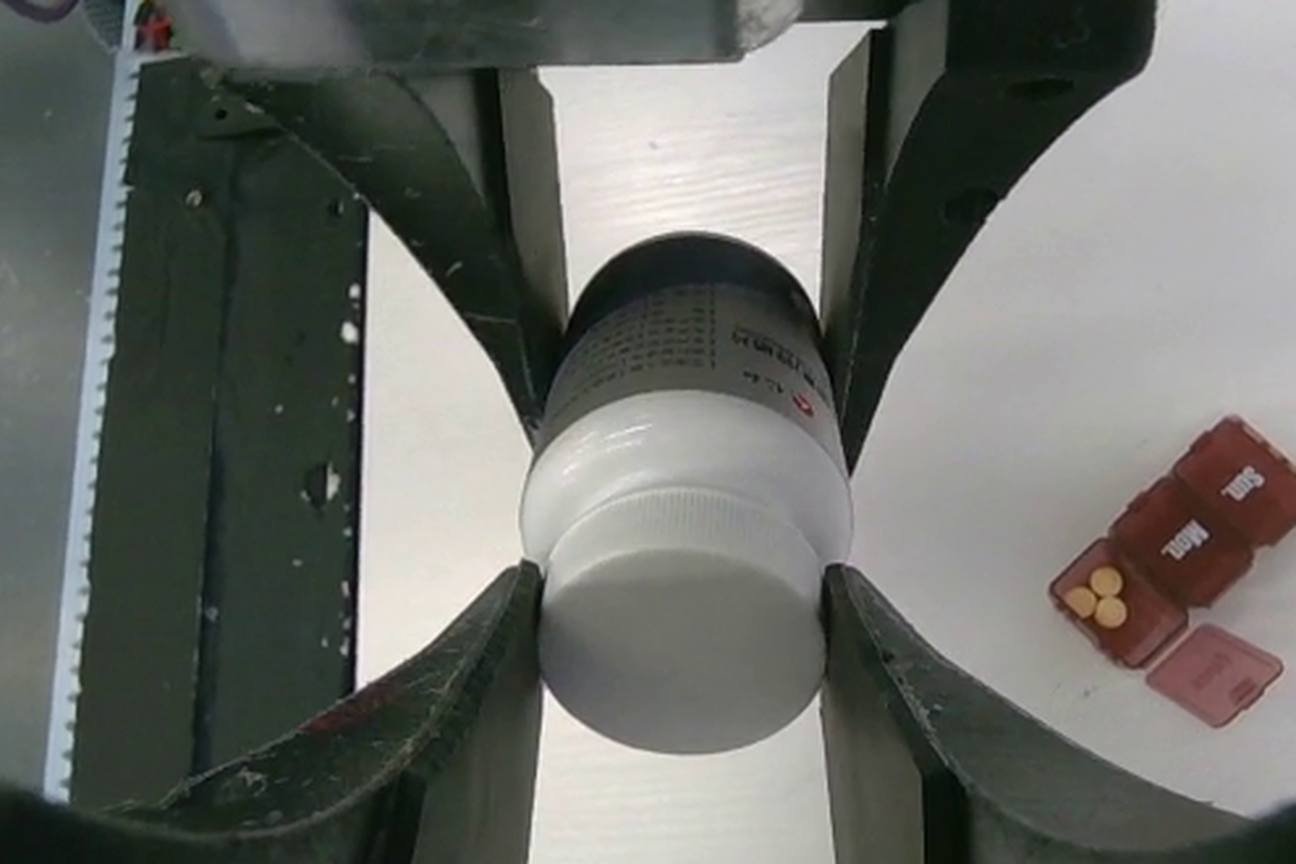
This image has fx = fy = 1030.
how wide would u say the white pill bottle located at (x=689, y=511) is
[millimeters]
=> Best guess: 46 mm.
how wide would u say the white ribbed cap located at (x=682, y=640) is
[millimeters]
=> Best guess: 36 mm.
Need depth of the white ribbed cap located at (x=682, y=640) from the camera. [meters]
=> 0.13 m from the camera.
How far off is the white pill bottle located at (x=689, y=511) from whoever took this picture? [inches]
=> The depth is 5 in.
